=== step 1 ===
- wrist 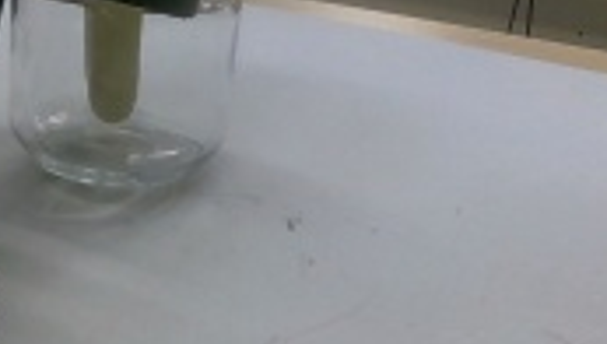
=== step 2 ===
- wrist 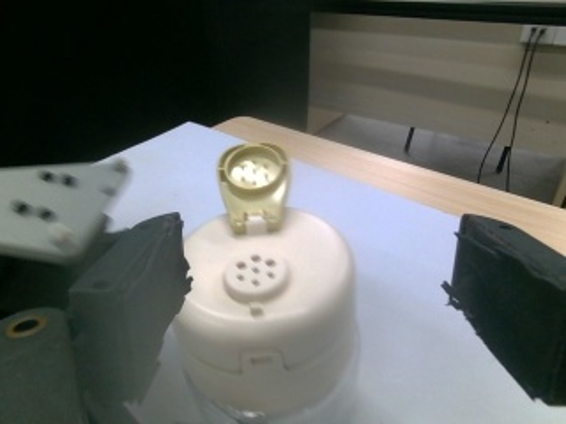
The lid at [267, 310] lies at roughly 0.131 metres from the camera.
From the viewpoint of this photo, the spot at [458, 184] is 0.431 metres away.
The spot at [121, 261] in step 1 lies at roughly 0.254 metres from the camera.
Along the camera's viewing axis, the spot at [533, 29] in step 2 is 1.115 metres out.
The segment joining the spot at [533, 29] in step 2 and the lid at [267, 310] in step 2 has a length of 1.356 metres.
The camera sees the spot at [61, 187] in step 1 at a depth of 0.297 metres.
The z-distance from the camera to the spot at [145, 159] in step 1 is 0.277 metres.
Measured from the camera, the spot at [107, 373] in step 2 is 0.067 metres away.
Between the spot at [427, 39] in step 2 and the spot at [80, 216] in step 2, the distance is 1.443 metres.
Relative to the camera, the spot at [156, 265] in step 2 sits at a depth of 0.079 metres.
